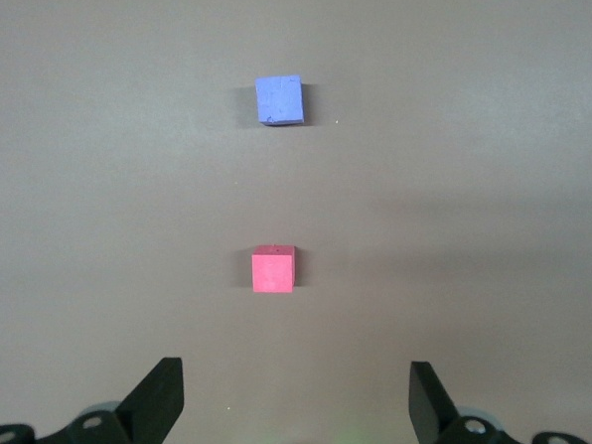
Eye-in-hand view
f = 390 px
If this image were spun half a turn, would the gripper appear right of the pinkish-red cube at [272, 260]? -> no
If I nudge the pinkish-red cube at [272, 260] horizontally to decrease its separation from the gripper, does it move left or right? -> right
